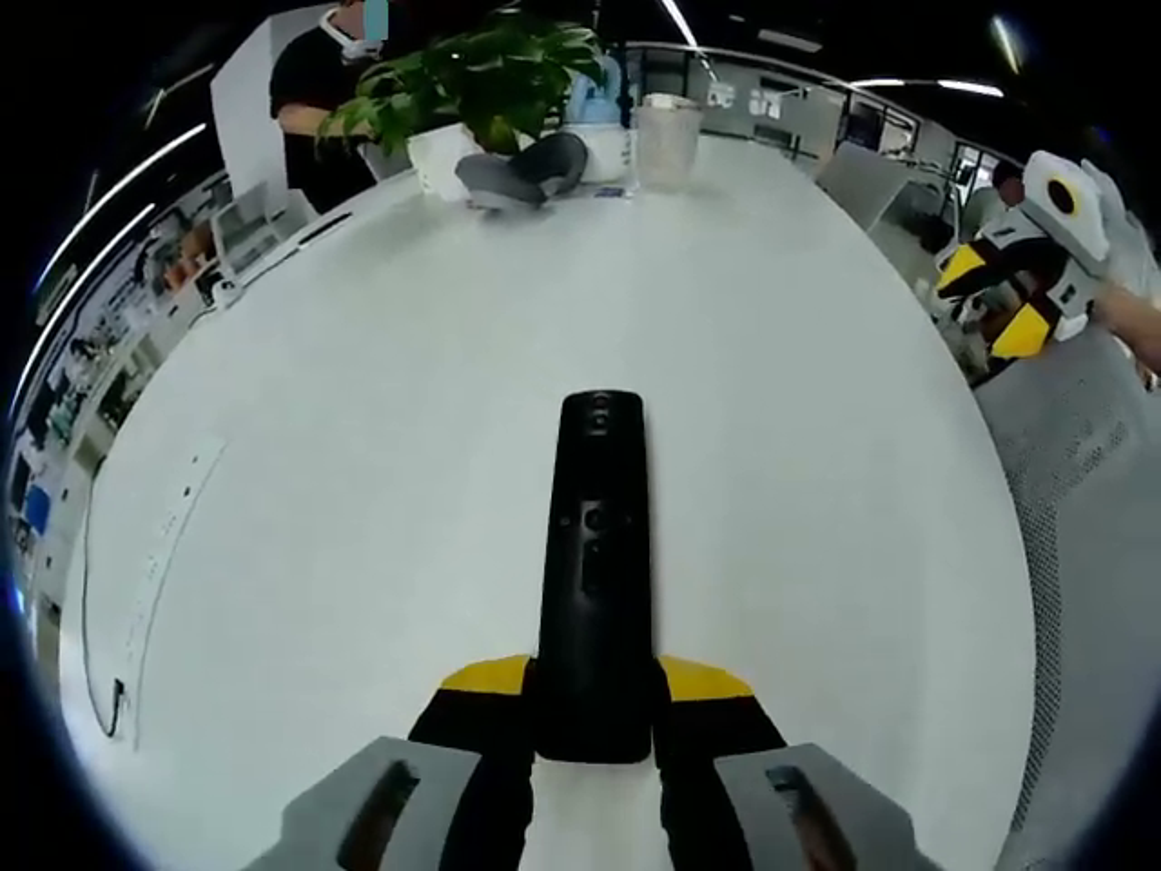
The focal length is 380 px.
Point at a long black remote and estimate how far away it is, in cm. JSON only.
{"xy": [594, 670], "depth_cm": 10.2}
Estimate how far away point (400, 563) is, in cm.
14.3
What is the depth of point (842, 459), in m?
0.168
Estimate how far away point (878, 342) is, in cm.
22.7
